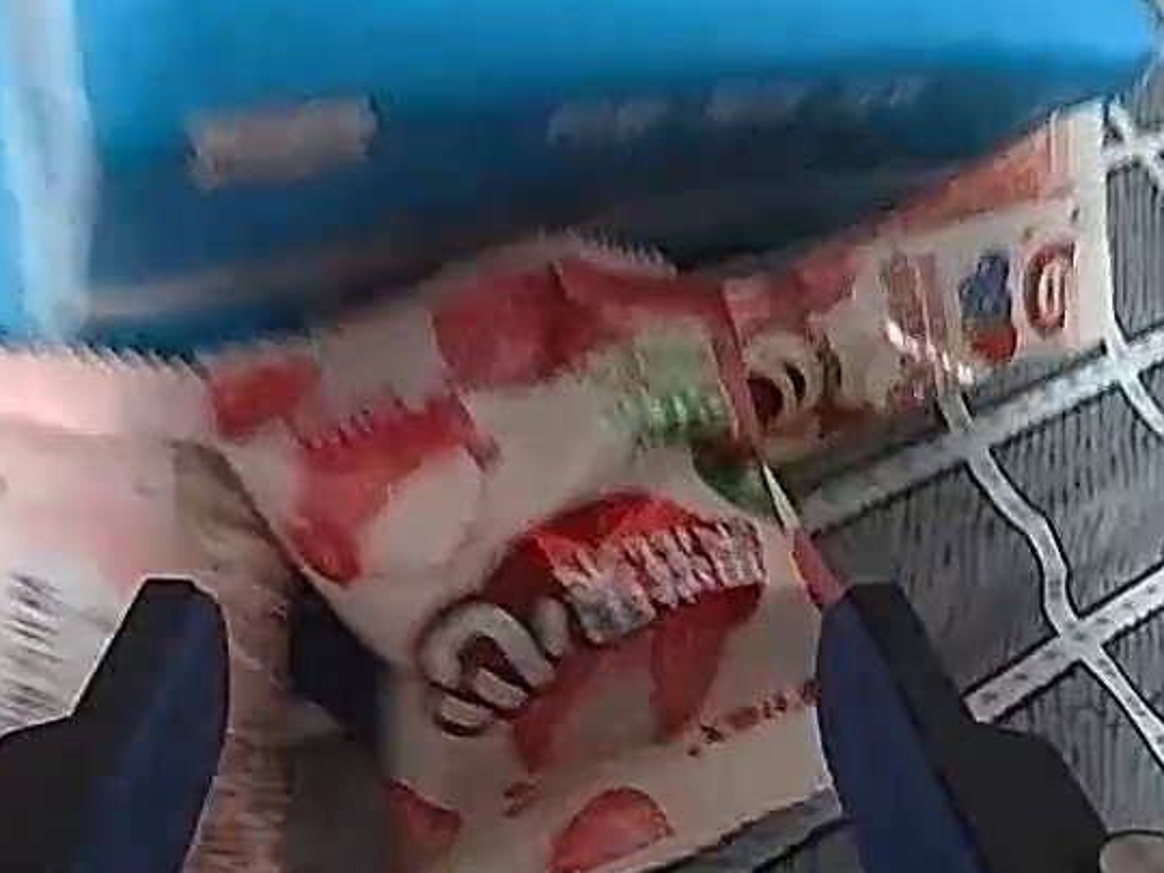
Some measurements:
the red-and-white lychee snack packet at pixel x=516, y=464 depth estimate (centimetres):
14
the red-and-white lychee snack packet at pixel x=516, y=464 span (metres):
0.07
